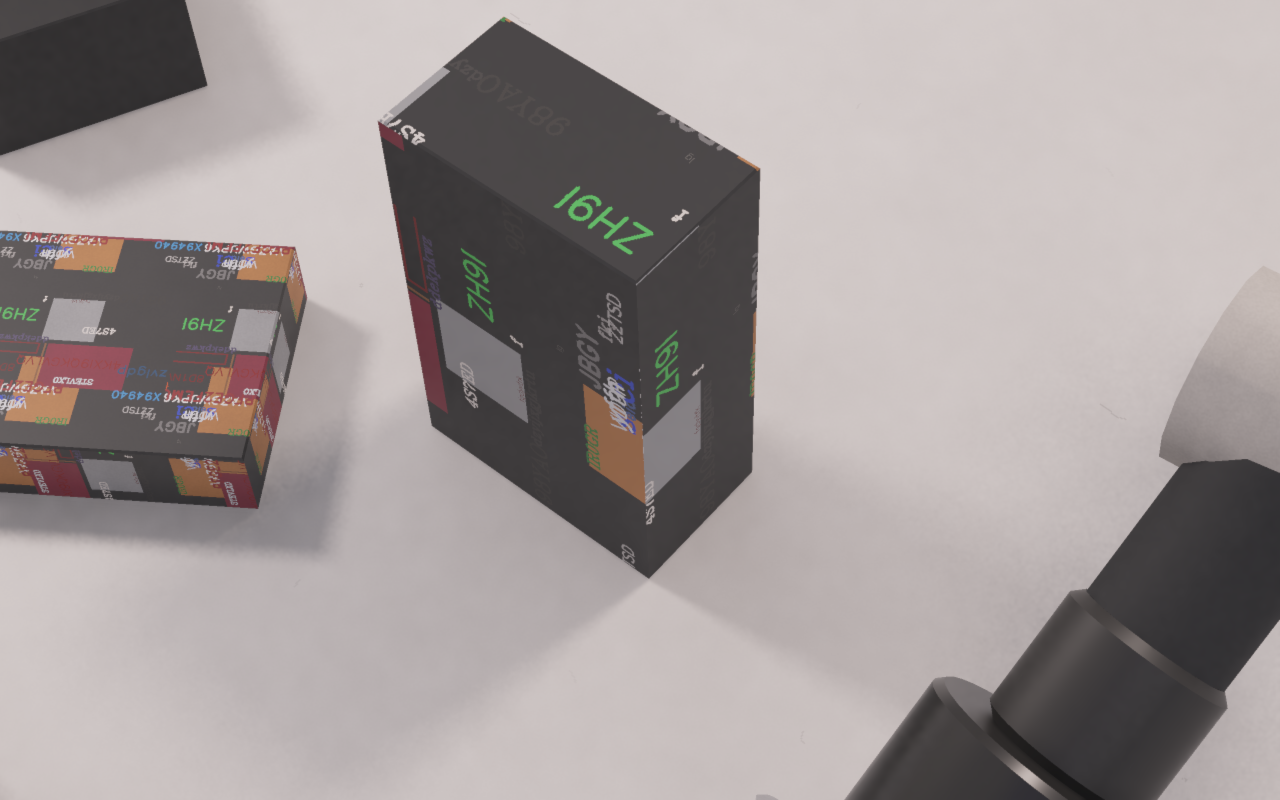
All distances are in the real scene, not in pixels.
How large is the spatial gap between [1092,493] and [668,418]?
176mm

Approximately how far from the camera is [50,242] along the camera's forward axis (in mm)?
835

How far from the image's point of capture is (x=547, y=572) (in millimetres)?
780

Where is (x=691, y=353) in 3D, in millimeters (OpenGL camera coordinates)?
(16, 15, -701)

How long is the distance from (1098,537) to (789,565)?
11.1 centimetres

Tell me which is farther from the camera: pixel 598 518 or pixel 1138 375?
pixel 1138 375

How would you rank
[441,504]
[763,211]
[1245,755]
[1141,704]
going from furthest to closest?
1. [763,211]
2. [441,504]
3. [1245,755]
4. [1141,704]

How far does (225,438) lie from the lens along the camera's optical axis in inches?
30.65

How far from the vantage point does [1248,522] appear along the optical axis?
1.755 ft

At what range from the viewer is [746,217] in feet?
2.23

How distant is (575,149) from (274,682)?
0.22 meters

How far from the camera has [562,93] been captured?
68.9 centimetres

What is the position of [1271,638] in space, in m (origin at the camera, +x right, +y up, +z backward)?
(0.218, -0.082, -0.757)

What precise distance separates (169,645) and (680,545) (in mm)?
183

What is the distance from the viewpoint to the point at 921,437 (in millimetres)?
811

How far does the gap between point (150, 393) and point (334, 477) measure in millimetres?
73

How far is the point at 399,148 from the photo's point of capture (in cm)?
68.7

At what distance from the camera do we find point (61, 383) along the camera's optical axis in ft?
2.61

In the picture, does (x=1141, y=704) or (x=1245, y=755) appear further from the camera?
(x=1245, y=755)

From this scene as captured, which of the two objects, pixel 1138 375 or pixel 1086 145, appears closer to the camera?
pixel 1138 375

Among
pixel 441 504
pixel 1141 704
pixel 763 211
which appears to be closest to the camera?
pixel 1141 704

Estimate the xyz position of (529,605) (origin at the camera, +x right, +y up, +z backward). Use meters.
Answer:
(-0.039, -0.072, -0.773)

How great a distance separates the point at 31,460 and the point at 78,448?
0.02 metres
